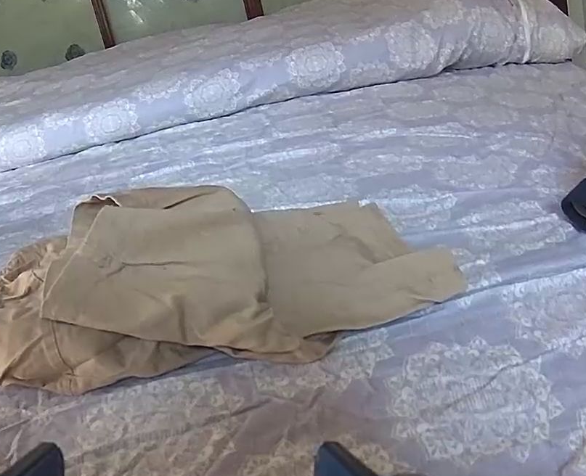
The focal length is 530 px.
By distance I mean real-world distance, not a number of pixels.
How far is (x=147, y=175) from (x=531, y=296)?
54.4 cm

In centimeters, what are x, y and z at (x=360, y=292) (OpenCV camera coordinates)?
(4.6, 3.6, 36.9)

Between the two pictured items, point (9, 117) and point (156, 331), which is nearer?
point (156, 331)

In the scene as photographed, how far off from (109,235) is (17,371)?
111 mm

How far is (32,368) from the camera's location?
0.317 metres

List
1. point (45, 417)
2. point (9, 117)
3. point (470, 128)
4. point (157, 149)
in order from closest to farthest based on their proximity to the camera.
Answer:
1. point (45, 417)
2. point (470, 128)
3. point (157, 149)
4. point (9, 117)

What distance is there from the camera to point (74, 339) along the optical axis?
0.318 meters

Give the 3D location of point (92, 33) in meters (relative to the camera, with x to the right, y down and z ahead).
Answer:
(-0.827, -0.927, 2.157)

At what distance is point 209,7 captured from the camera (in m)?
2.168

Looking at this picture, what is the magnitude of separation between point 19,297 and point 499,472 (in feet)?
1.146

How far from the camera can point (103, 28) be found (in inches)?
84.72

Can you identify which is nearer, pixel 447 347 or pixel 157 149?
pixel 447 347

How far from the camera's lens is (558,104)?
2.543 feet

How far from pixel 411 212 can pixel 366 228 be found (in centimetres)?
8.3

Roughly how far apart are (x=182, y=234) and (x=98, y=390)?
0.397 feet

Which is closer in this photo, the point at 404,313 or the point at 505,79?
the point at 404,313

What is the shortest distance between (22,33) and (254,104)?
1.754 metres

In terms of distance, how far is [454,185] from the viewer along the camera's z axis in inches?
21.91

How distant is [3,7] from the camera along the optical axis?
2.045m

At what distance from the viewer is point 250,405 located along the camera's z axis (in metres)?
0.310

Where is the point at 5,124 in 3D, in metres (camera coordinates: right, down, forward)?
(-0.563, -0.249, 0.973)

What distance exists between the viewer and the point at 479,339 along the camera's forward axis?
1.106ft

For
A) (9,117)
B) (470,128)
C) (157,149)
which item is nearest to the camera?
(470,128)
